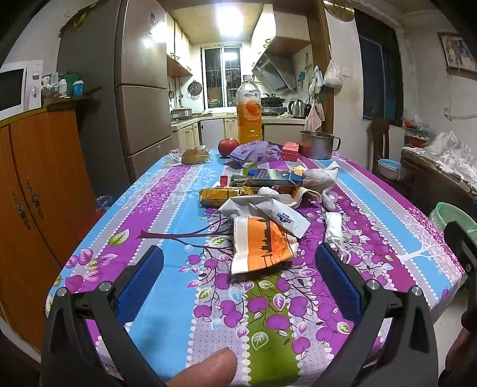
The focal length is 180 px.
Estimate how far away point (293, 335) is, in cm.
13.7
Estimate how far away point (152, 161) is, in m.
0.91
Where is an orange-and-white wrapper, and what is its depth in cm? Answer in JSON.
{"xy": [262, 245], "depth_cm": 23.8}
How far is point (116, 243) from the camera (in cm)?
26.1
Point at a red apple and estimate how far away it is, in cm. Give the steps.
Location: (227, 145)
Endpoints: (219, 152), (233, 138)
Span in pixels = √((233 - 219)² + (152 - 138)²) = 20 px
Real span ≈ 7.2 cm
Distance from the camera = focal length × real span / span in pixels = 180 × 7.2 / 20 = 64.8 cm
